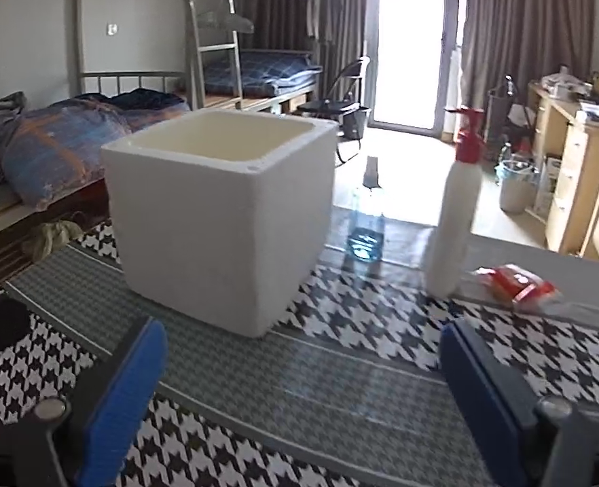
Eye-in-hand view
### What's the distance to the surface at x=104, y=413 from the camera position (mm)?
75 millimetres.

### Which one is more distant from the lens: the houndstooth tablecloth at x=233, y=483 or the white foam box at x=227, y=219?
The white foam box.

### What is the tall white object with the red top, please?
A pump bottle

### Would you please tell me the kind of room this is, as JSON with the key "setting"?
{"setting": "bedroom or dormitory"}

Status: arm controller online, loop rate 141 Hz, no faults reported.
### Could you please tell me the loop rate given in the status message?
The loop rate is 141 Hz.

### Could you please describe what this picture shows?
A gripper's two blue-padded fingers reach over a patterned table holding a white box, two bottles and a small red packet, with beds, a desk and a bright glass door in the room behind.

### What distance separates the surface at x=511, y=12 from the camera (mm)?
2826 millimetres.

